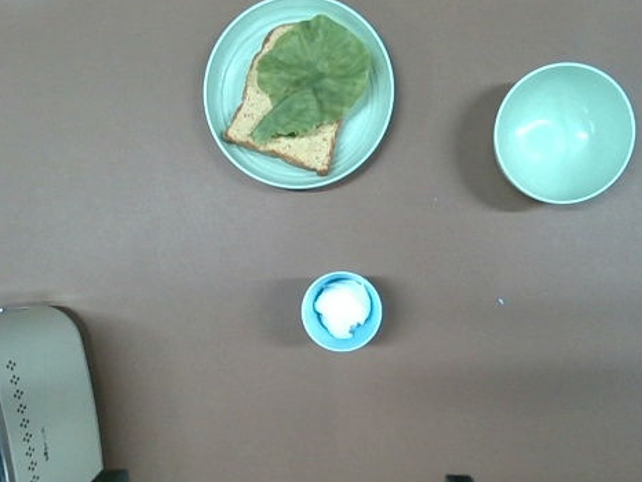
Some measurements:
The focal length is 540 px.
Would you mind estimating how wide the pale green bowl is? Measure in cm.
The physical width of the pale green bowl comes out to 13.7 cm.
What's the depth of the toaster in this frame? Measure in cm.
The toaster lies at roughly 50.6 cm from the camera.
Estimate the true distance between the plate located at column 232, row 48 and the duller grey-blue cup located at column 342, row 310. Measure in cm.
distance from the plate to the duller grey-blue cup is roughly 30.4 cm
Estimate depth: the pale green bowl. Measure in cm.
The pale green bowl appears at a camera distance of 56.0 cm.
